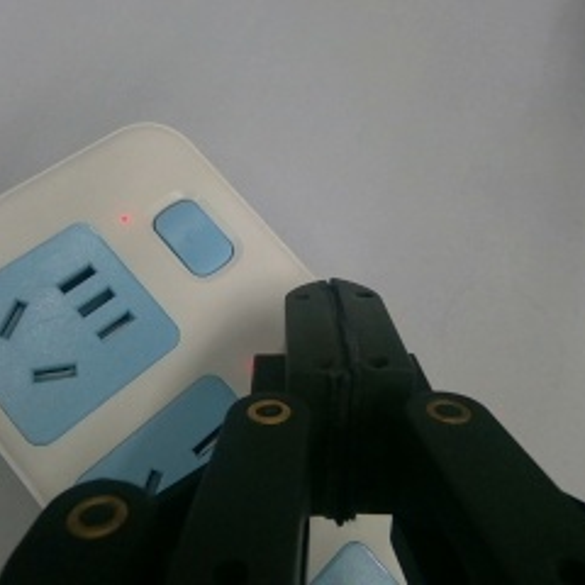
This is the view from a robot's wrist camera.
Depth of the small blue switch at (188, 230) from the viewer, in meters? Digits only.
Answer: 0.118
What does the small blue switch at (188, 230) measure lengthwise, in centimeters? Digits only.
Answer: 1.8
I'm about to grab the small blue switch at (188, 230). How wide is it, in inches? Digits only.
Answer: 0.4
